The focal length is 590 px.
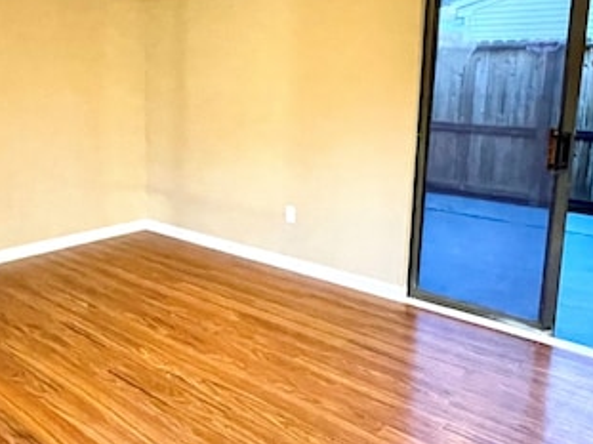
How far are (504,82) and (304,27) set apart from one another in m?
1.29

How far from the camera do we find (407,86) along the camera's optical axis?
3629 millimetres

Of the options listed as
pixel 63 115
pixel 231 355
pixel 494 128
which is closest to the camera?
pixel 231 355

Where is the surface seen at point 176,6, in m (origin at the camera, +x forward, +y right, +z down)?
(4.56, -0.98, -1.75)

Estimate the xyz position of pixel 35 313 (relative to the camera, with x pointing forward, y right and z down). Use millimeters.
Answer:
(3266, -1511, 531)

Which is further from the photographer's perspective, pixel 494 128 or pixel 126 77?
pixel 126 77

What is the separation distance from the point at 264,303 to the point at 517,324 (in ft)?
4.58

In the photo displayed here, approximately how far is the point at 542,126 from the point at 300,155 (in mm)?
1475

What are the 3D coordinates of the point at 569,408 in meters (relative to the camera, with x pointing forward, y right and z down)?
(2.81, 1.10, 0.76)

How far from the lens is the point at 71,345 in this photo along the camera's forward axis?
2.94 m

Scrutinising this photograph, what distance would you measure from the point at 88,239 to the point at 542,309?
3.22m

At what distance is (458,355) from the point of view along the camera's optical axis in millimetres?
3224

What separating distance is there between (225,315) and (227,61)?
1.98m

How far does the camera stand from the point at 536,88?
3370 mm

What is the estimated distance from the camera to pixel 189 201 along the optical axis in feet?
16.0

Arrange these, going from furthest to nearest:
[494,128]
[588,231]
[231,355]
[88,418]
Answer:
[588,231] > [494,128] > [231,355] > [88,418]

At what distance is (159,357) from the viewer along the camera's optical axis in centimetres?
291

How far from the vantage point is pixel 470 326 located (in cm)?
359

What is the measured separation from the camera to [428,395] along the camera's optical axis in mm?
2795

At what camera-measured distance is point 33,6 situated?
12.7ft

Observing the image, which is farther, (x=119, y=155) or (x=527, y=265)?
(x=119, y=155)

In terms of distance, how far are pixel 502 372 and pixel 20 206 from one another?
325 cm

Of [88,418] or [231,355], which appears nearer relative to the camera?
[88,418]
